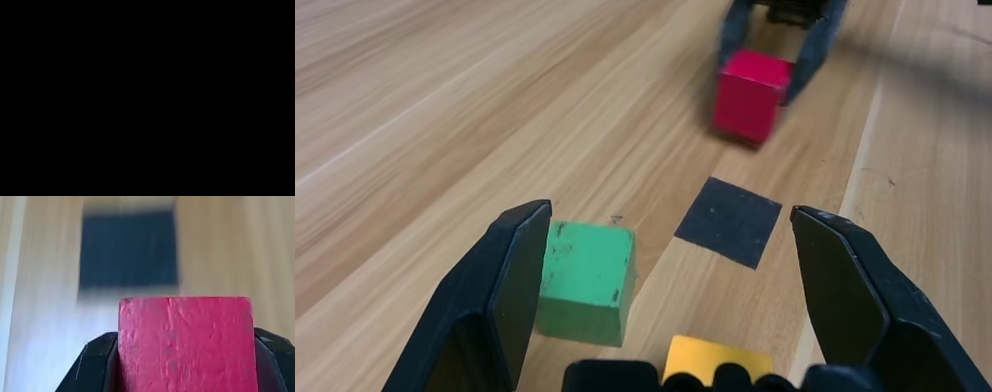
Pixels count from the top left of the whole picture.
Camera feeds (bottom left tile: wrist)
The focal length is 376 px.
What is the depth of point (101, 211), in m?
0.199
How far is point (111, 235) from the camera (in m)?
0.193
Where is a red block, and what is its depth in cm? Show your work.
Location: (185, 366)
Edge pixels: (120, 365), (256, 365)
Size in the image = 256 - 120 = 136 px
Physical size ≈ 4.0 cm
Distance from the camera = focal length * physical size / size in the image = 376 * 4.0 / 136 = 11.1 cm
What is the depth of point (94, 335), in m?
0.172
